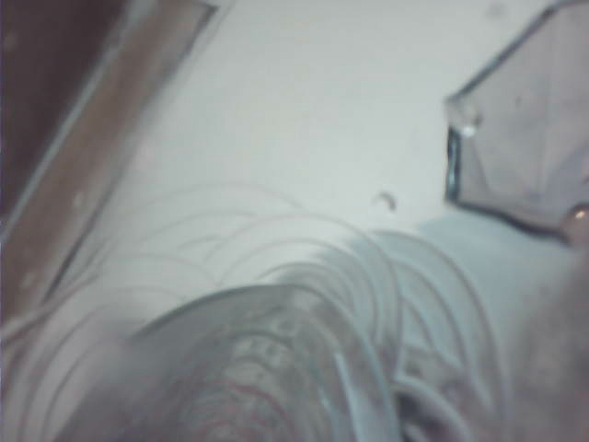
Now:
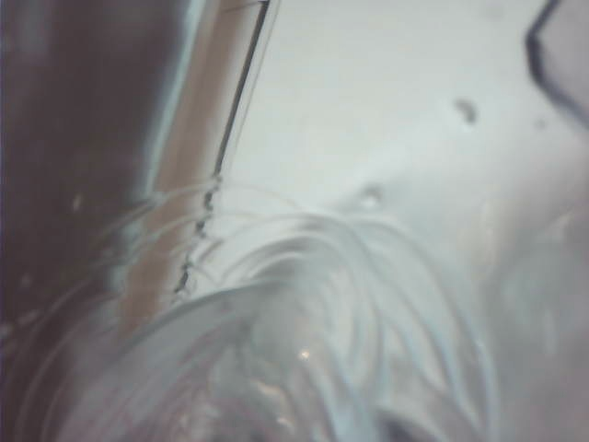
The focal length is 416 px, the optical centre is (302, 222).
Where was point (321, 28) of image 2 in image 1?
[270, 43]
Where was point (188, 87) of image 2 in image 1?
[115, 60]
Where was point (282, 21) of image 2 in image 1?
[232, 26]
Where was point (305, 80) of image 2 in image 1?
[244, 86]
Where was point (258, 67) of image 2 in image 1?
[198, 62]
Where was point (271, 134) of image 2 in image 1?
[200, 129]
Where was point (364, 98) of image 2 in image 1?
[299, 117]
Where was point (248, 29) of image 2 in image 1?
[195, 23]
